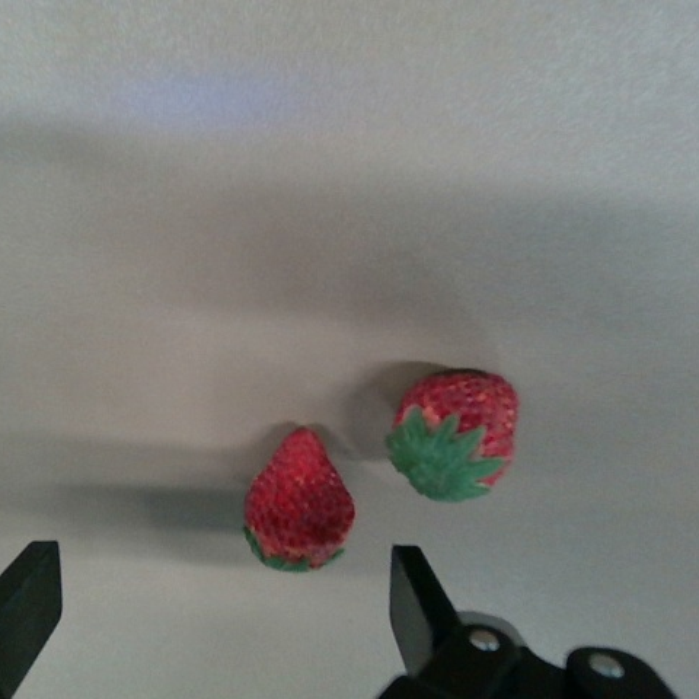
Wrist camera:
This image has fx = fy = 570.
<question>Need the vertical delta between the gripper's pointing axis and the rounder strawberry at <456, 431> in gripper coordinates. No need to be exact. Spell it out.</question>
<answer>up: four centimetres</answer>
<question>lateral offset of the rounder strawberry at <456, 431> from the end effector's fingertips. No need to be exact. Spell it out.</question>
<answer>right: six centimetres</answer>
